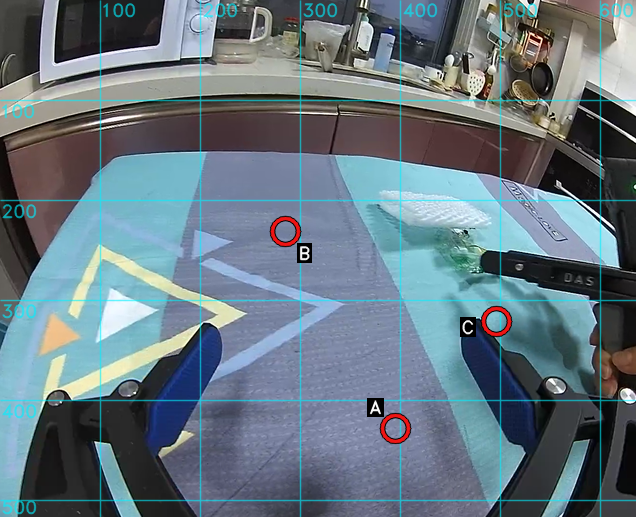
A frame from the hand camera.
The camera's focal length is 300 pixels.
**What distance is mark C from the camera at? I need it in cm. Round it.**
21

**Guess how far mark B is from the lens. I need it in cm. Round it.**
26

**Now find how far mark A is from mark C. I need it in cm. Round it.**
13

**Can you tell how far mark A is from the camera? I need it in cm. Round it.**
14

